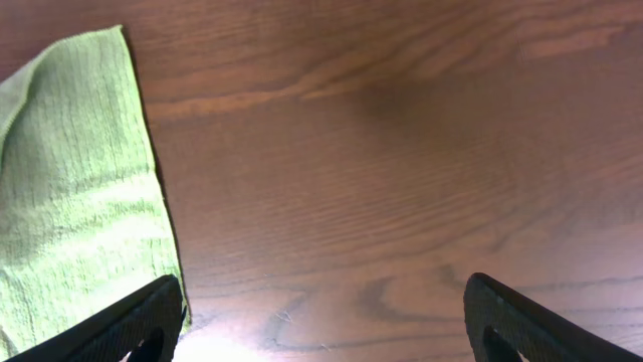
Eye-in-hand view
- Looking down from my wrist, is the cloth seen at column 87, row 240 off to my left? (Y/N)
= Y
- How much more must the gripper move forward for its fingers to be level with the cloth (m)? Leave out the unit.
= 0.170
